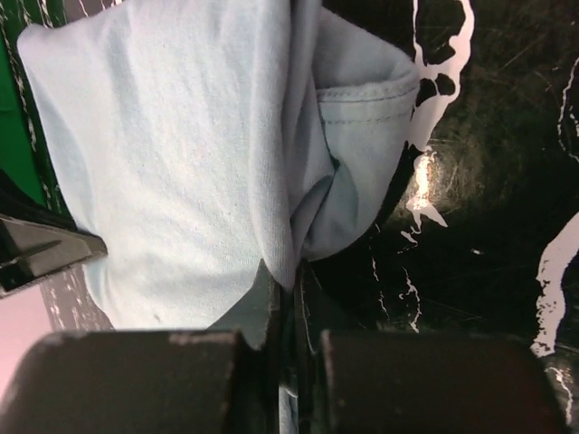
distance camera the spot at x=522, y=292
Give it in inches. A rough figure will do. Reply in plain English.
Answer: Close to 4 inches.
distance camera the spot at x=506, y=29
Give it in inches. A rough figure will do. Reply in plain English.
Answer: Close to 3 inches.
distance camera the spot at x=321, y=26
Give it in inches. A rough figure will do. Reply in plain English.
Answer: Close to 4 inches.
